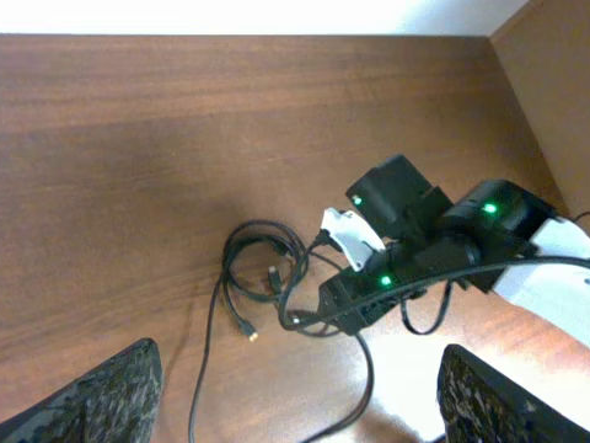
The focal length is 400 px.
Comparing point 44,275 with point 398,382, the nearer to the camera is point 44,275.
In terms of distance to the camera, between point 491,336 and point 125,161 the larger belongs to point 491,336.
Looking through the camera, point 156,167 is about 575 mm away.
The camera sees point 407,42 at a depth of 861 mm.
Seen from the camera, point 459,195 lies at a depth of 775 mm.
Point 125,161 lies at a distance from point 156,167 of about 41 mm.
